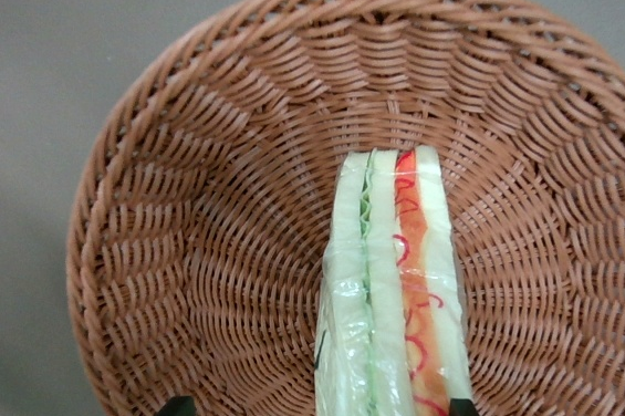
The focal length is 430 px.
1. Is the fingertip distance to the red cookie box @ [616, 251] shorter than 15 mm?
Not found
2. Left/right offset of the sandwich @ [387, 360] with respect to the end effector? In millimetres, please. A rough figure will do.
right: 23
